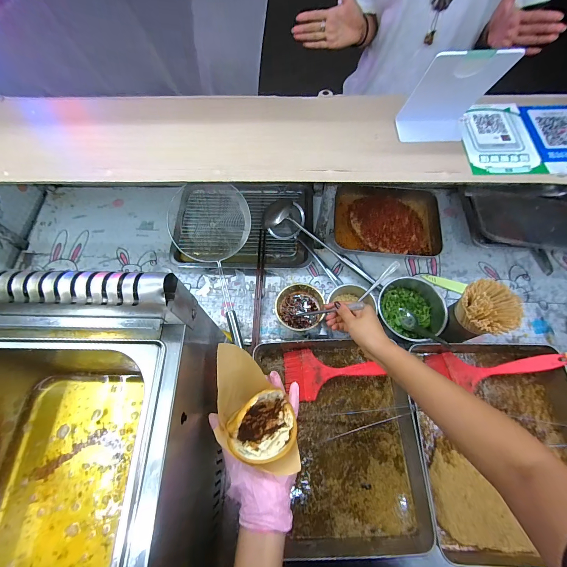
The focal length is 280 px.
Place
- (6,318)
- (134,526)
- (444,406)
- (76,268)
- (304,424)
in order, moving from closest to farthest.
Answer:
(134,526) → (6,318) → (444,406) → (304,424) → (76,268)

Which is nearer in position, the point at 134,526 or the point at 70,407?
the point at 134,526

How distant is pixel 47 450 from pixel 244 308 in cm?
39.5

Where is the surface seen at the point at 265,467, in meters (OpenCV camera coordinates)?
(-0.023, 0.229, 0.353)

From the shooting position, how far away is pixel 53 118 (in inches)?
22.81

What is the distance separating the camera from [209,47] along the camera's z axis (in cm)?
49.9

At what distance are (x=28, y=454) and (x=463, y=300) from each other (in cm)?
70.7

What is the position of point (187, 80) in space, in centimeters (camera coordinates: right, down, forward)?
(-18.9, -40.3, 56.2)

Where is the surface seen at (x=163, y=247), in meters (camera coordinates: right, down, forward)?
(-0.309, -0.093, 0.732)

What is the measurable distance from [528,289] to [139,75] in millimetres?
956

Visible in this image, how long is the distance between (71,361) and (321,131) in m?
0.57

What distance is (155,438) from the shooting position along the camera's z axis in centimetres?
28.0

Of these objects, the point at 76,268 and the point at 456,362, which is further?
the point at 76,268

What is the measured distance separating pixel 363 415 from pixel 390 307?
0.23m

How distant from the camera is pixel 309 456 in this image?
52.7cm

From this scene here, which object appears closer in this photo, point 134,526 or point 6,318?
point 134,526

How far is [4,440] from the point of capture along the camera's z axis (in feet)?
1.26

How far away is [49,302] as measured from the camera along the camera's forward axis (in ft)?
1.14

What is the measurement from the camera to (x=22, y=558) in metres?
0.34

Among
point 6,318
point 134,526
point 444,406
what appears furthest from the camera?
point 444,406

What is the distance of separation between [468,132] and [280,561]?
0.71 meters

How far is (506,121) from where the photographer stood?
0.53 m

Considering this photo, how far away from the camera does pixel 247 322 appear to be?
64.1cm
